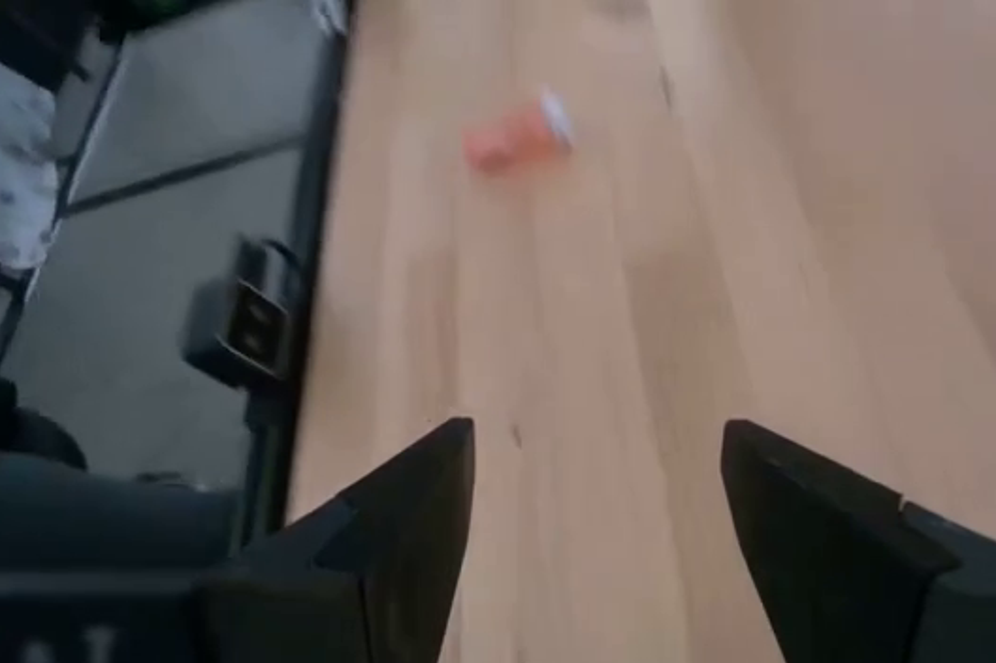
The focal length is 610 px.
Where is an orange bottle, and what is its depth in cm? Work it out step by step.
Pixel: (524, 138)
Endpoints: (472, 165), (565, 115)
Apparent size = √((565 − 472)² + (165 − 115)²) = 106 px
Real size ≈ 6.7 cm
Depth = focal length × real size / apparent size = 610 × 6.7 / 106 = 38.6 cm
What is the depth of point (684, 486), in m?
0.260
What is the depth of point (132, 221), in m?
1.919
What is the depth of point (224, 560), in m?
0.302
